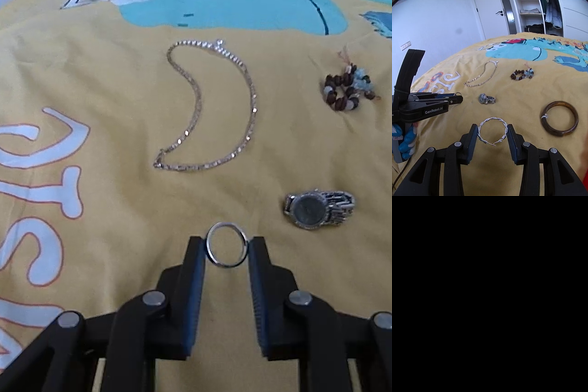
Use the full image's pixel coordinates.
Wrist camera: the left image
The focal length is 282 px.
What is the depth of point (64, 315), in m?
0.066
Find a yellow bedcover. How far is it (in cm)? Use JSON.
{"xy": [93, 82], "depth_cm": 22.7}
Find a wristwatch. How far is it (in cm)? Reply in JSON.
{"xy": [316, 208], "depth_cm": 15.9}
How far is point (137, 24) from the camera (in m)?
0.298
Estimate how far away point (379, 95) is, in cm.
22.6
